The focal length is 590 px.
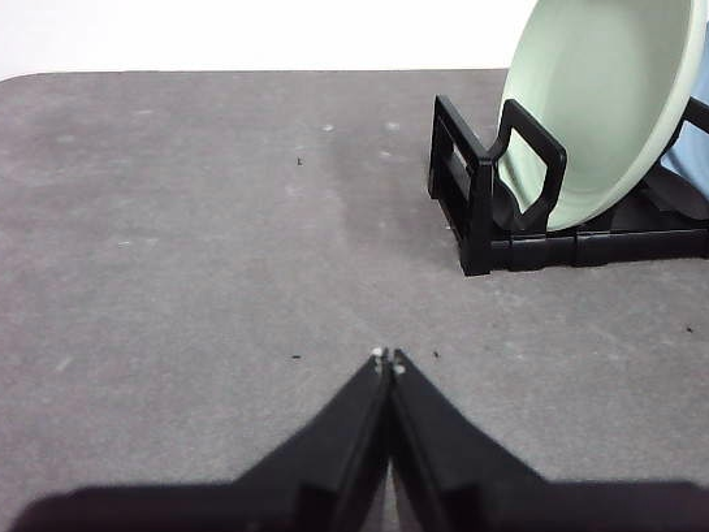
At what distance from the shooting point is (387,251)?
1.280 feet

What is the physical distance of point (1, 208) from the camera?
0.437m

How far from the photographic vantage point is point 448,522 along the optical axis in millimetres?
70

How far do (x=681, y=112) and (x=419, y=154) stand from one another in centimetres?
26.1

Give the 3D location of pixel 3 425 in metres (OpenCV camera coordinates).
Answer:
(-0.154, 0.070, 0.272)

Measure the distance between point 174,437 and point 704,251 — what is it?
0.341 meters

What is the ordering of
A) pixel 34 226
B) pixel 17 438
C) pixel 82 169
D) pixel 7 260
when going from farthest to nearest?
pixel 82 169 → pixel 34 226 → pixel 7 260 → pixel 17 438

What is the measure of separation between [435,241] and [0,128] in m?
0.433

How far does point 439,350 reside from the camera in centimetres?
30.9

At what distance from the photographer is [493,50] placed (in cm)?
74.4

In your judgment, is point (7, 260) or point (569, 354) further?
point (7, 260)

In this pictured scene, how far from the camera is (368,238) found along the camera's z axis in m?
0.403

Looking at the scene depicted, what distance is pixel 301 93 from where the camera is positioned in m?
0.662

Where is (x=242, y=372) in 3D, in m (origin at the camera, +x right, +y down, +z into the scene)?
(-0.055, 0.053, 0.297)

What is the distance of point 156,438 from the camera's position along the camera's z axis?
265 mm

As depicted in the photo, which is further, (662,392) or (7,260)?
(7,260)

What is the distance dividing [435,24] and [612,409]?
0.579 metres

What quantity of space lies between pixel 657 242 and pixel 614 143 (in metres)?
0.074

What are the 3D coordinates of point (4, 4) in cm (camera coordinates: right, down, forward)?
(-39.2, -29.4, 68.0)

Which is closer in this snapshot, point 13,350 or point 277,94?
point 13,350

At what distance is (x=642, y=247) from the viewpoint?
0.376 meters

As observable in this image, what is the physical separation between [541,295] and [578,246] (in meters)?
0.048

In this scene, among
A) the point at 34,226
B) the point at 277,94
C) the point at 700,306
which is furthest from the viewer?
the point at 277,94
